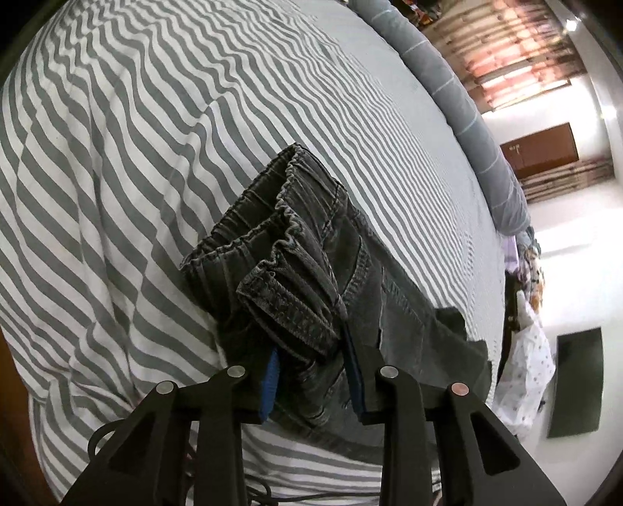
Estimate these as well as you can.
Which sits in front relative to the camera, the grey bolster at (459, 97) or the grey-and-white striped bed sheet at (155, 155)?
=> Closer: the grey-and-white striped bed sheet
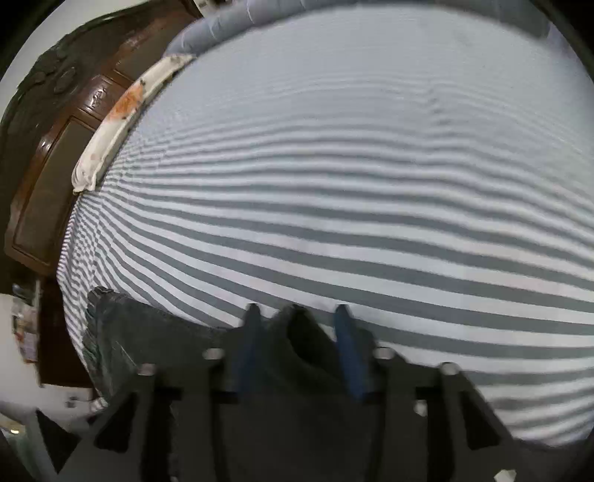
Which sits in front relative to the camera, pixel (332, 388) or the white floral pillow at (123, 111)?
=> Closer: pixel (332, 388)
